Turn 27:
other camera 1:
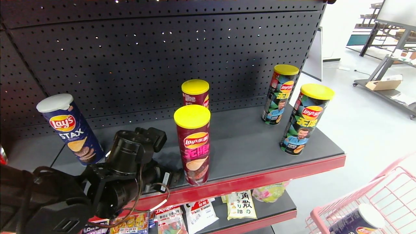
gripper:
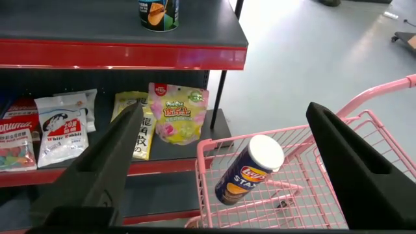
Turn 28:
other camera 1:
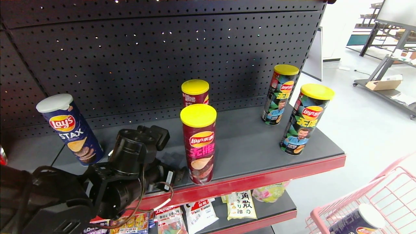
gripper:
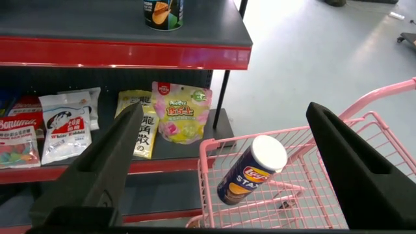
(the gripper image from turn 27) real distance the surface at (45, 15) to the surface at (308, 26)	279 centimeters
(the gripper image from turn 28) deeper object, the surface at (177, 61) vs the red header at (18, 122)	The red header at (18, 122)
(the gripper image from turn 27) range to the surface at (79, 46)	32 centimeters
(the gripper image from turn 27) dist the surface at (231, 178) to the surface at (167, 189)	62 centimeters
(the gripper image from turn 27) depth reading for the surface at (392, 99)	191 centimeters
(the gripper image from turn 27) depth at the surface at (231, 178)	44 centimeters
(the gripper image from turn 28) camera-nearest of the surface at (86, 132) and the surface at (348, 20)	The surface at (86, 132)
